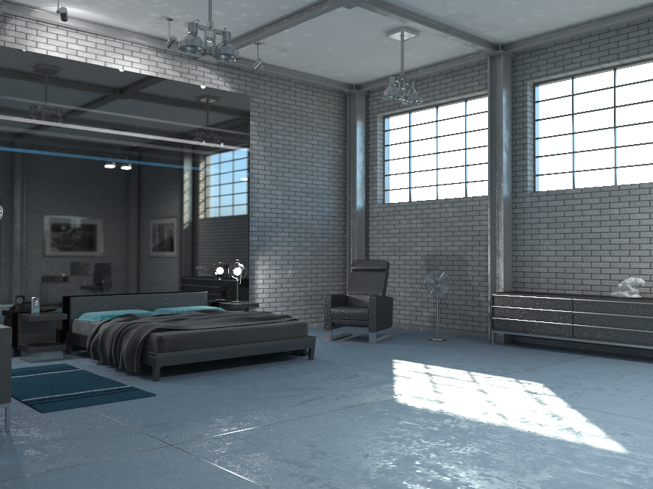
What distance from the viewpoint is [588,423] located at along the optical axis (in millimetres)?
4485

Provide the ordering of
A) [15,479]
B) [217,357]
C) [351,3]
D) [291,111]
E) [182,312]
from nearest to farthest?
1. [15,479]
2. [217,357]
3. [351,3]
4. [182,312]
5. [291,111]

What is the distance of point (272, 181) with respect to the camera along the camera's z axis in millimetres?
9989

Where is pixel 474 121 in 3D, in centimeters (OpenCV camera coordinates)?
(218, -181, 958)

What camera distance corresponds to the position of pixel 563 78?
848cm

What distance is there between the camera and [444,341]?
8785mm

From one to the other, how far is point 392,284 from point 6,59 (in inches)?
245

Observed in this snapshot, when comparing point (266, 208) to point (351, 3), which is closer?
point (351, 3)

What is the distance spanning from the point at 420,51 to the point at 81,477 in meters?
7.31

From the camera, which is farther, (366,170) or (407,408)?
(366,170)

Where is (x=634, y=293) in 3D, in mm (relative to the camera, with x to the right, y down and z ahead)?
(3440, 550, 7236)

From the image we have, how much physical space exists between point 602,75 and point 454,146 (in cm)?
238

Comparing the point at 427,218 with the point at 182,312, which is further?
the point at 427,218

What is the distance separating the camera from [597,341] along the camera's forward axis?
7.39 meters

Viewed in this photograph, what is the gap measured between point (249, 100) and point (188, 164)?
1420 mm

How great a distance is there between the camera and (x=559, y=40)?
820 centimetres

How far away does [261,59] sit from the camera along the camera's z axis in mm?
9456

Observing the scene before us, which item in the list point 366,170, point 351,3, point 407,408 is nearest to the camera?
point 407,408

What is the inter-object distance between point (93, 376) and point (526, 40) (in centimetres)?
662

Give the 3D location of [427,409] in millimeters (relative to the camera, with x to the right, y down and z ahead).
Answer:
(758, 1244, 4897)

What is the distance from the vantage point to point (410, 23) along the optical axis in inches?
301

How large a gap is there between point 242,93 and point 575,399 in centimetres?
649

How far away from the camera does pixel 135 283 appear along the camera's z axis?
8.36 m
